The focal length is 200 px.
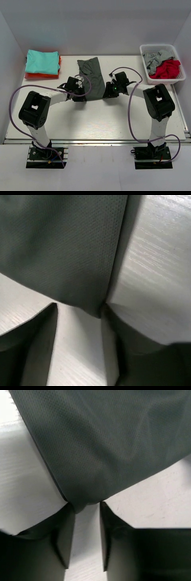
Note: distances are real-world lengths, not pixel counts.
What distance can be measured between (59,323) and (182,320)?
0.103 metres

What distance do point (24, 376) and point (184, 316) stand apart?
0.096 m

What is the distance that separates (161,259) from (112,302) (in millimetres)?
46

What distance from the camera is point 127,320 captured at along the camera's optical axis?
5.62 inches

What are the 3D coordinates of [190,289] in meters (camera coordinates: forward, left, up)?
(0.115, -0.055, 0.000)

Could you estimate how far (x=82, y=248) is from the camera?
5.28 inches

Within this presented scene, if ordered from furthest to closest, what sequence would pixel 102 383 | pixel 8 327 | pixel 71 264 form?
pixel 8 327 → pixel 102 383 → pixel 71 264

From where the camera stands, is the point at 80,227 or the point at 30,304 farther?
the point at 30,304

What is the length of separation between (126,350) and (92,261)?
8.0cm

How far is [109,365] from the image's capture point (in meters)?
0.091

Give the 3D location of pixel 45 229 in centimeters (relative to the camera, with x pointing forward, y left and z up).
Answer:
(14.3, 3.7, 4.5)

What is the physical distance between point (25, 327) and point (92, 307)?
6.2cm

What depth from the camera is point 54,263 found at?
0.490ft

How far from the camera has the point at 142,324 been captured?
138 mm

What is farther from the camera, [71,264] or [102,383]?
[102,383]

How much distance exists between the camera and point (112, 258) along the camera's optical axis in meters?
0.130

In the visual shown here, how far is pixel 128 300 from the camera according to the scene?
13.7 centimetres

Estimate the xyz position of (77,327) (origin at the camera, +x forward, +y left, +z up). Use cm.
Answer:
(17.0, 1.5, -3.1)

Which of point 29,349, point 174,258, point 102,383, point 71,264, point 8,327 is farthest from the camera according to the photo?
point 8,327

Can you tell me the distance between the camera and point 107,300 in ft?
0.479

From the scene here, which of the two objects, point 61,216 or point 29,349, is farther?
point 61,216

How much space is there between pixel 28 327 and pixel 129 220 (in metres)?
0.084

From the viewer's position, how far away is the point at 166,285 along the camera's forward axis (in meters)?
0.121
